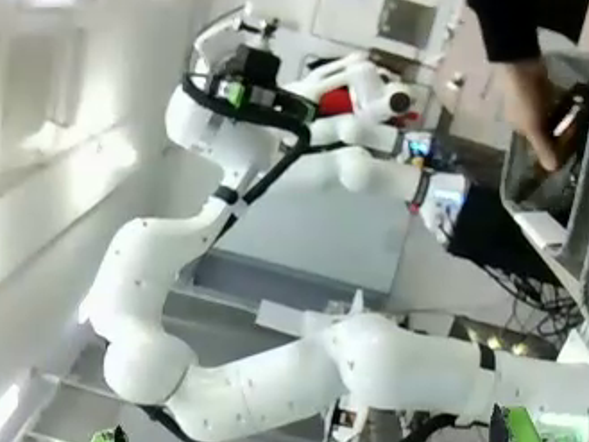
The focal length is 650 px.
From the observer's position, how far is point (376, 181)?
6.578 feet

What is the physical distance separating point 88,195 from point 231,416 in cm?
299.5

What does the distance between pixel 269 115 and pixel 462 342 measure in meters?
0.416

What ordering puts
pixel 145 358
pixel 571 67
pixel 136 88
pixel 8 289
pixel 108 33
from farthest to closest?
pixel 136 88 > pixel 108 33 > pixel 8 289 > pixel 145 358 > pixel 571 67

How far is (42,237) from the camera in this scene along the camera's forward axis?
3139 millimetres

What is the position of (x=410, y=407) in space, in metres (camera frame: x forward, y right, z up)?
(0.870, 0.162, -0.256)

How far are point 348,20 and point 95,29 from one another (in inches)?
102.06

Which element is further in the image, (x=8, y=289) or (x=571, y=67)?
(x=8, y=289)

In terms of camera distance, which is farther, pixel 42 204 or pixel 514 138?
pixel 42 204

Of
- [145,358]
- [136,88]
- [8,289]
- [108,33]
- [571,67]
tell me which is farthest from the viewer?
[136,88]

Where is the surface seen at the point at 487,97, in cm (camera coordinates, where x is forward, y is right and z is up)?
(199.1, 60.9, 39.7)

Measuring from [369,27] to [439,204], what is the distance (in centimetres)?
363.5

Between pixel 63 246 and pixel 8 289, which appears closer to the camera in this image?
pixel 8 289

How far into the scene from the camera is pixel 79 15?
119.26 inches

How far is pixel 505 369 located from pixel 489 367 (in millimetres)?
24

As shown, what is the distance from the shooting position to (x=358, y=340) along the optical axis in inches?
34.14

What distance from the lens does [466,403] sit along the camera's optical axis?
86.8cm

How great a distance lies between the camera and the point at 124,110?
3955 millimetres

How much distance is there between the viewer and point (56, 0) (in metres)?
2.749

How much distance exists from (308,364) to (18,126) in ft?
7.419

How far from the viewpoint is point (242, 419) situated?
34.26 inches

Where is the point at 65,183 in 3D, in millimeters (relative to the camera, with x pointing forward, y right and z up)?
(3307, -1204, 211)

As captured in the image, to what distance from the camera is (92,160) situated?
11.806 ft
